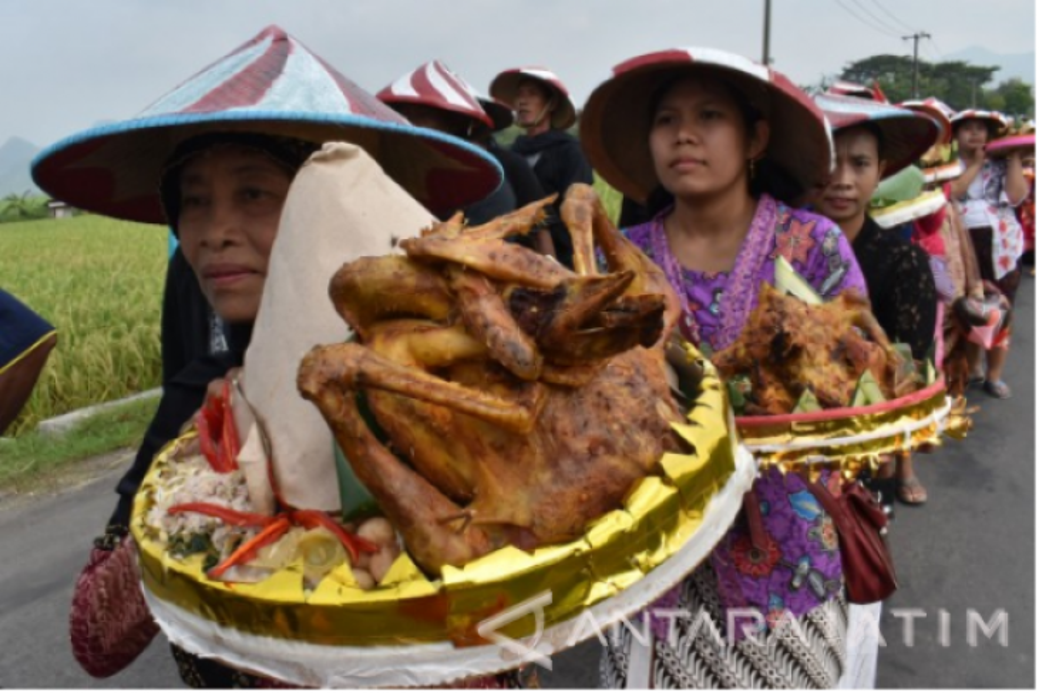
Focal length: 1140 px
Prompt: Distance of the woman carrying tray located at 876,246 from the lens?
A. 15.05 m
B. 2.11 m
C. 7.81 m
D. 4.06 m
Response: D.

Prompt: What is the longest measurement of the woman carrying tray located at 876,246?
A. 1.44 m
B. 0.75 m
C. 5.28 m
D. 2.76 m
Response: A.

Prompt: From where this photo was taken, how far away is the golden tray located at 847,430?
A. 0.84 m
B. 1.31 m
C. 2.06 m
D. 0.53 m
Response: C.

